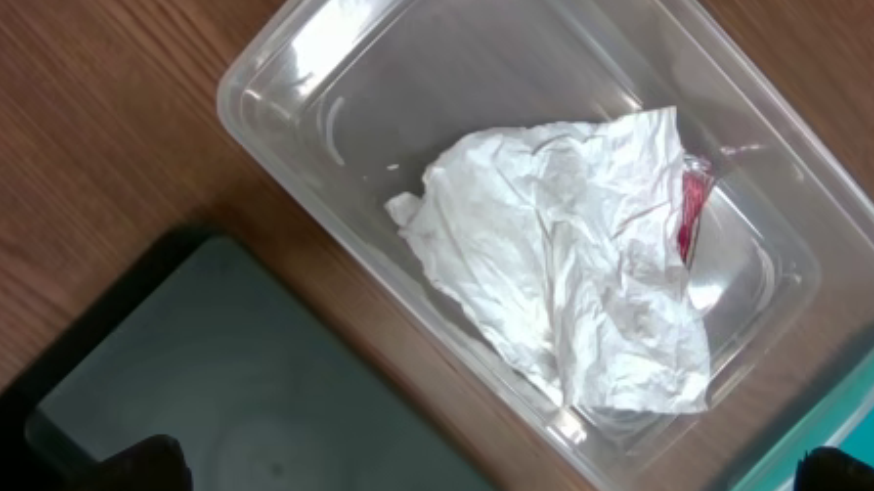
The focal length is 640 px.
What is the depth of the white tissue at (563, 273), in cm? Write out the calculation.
Actual size ≈ 13.3 cm
Opposite edges: (441, 289), (682, 259)
Size in the image = sqrt((682 - 441)^2 + (289 - 259)^2) = 243 px
Distance from the camera = focal length * actual size / size in the image = 640 * 13.3 / 243 = 35.0 cm
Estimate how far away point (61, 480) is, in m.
0.365
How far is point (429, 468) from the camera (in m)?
0.388
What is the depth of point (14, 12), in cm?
34.7
